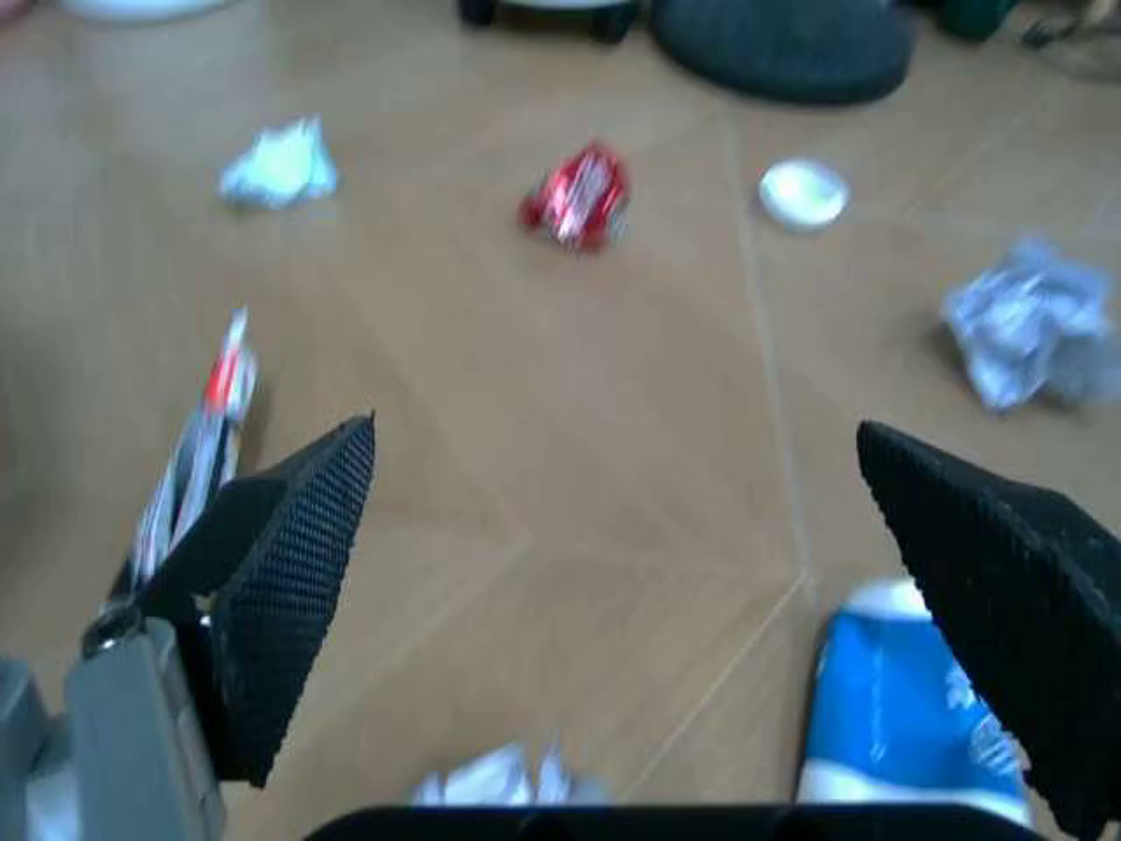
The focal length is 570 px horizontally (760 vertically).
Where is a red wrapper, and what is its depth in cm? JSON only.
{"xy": [580, 191], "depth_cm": 59.2}
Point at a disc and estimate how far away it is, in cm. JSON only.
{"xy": [801, 191], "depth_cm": 65.3}
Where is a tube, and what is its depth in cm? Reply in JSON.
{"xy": [202, 458], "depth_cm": 39.3}
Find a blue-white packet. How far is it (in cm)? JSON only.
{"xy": [902, 712], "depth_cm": 31.3}
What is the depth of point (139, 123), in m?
0.764
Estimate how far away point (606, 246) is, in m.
0.617
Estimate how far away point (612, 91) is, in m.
0.831
